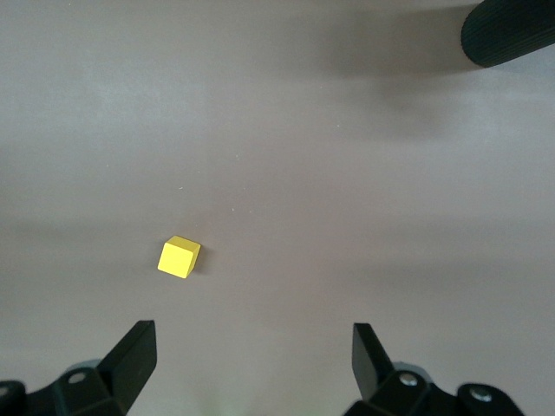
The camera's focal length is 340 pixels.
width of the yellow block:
2.3 inches
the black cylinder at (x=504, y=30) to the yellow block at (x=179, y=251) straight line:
21.6 inches
